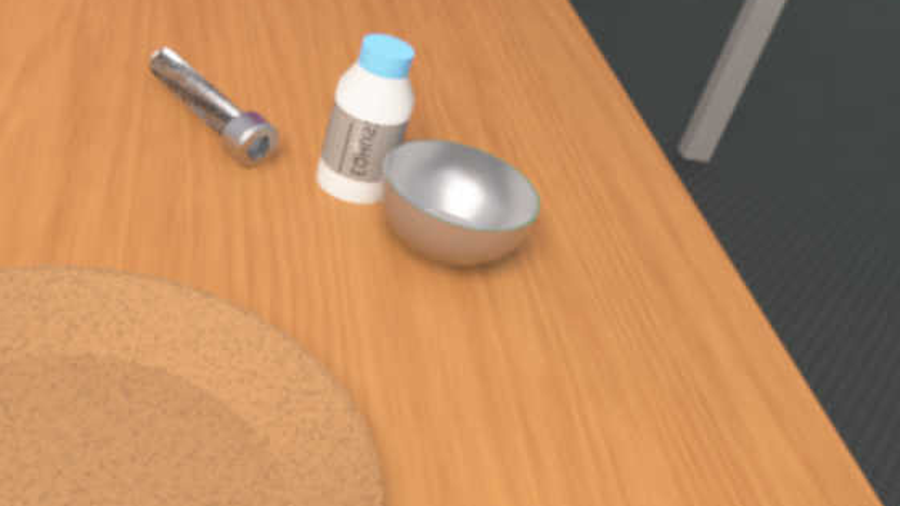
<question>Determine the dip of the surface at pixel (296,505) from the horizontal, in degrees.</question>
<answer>38</answer>
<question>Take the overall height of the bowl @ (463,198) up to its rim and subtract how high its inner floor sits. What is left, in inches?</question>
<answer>1.5</answer>
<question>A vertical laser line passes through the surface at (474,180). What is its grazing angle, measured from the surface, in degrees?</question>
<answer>22</answer>
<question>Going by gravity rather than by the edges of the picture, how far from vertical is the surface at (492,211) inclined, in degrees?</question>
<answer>37</answer>
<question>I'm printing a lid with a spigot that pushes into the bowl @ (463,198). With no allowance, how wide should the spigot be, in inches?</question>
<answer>3.5</answer>
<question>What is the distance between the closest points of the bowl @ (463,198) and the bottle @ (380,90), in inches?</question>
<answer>0.2</answer>
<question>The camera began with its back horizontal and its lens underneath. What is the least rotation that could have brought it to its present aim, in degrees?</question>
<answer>57</answer>
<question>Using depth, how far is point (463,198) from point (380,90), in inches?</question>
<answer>3.5</answer>
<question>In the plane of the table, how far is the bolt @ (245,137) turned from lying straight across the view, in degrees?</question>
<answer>46</answer>
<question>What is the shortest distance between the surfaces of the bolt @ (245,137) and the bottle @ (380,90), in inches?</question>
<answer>1.0</answer>
